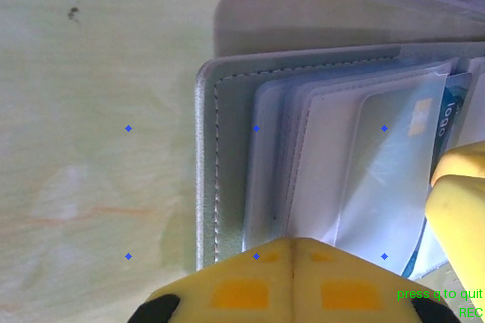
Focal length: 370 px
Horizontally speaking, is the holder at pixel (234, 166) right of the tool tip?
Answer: No.
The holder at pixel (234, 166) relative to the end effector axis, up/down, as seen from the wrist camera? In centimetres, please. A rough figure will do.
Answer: 2 centimetres up.
